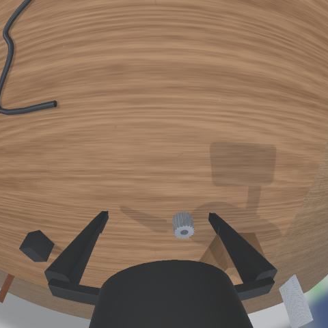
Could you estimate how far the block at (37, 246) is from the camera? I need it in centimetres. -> About 19.5 centimetres.
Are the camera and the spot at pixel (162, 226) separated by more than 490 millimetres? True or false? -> False.
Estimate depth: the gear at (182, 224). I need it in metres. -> About 0.179 metres.
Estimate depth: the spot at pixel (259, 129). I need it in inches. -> Roughly 6.0 inches from the viewpoint.
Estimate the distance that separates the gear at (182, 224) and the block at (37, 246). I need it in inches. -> About 8.3 inches, straight-line.
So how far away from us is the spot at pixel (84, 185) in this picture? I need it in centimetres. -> I'd estimate 17.4 centimetres.
